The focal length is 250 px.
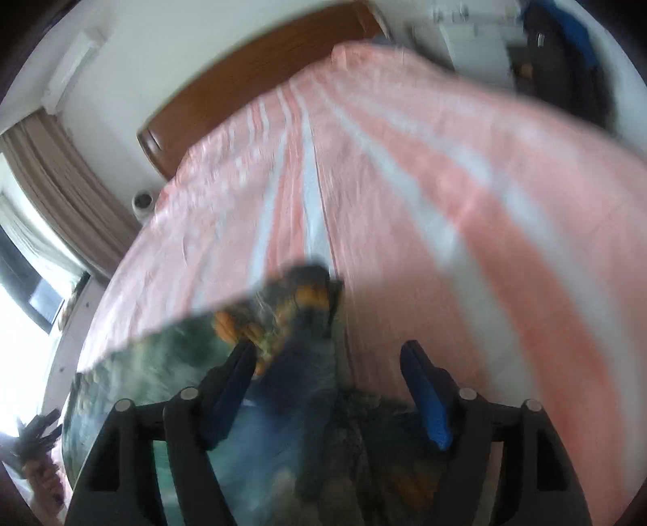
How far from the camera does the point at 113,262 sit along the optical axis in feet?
5.955

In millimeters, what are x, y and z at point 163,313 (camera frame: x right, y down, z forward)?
(-257, 59, 343)

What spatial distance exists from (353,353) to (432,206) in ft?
0.513

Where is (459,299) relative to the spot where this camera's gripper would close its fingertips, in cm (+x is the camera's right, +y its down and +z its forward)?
(9.5, -2.1, 2.9)

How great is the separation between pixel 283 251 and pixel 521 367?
26.1 centimetres

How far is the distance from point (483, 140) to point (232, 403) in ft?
1.174

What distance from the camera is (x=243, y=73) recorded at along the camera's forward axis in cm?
113.9

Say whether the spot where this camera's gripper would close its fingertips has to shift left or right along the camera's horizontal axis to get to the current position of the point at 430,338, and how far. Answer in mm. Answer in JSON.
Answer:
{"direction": "right", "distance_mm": 71}

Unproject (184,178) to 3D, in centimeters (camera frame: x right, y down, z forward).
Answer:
(-77.0, -54.7, 116.1)

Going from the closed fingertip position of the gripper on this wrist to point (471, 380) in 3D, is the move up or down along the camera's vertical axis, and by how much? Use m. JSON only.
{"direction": "down", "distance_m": 0.026}

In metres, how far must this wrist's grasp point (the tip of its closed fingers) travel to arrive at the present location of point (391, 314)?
0.071

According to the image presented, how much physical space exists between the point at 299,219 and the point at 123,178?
8.324 ft

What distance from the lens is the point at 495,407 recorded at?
6.5 cm

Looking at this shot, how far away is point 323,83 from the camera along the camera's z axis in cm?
100.3

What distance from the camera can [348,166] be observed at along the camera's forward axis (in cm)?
35.0

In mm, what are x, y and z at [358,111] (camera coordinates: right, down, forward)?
(92, -423, 539)

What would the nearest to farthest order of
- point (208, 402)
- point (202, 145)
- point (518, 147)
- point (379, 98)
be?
point (208, 402)
point (518, 147)
point (379, 98)
point (202, 145)

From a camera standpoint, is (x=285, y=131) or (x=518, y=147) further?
(x=285, y=131)

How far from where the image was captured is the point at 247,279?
0.289 metres

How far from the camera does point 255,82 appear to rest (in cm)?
117.6

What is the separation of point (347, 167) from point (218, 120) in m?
1.493

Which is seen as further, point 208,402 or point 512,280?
point 512,280

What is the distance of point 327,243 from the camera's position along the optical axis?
10.31 inches

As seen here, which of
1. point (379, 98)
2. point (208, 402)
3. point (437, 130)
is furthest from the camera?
point (379, 98)

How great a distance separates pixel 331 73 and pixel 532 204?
4.458 ft

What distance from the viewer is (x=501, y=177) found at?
0.193 meters

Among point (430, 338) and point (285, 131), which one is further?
point (285, 131)
